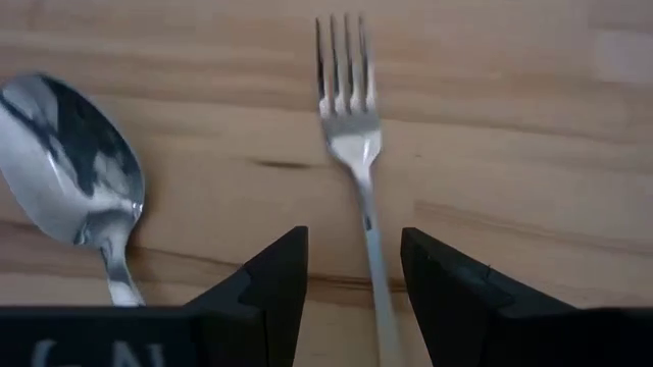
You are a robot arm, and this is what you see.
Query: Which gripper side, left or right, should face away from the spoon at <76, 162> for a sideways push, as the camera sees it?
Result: right
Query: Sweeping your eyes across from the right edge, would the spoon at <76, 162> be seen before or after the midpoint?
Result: after
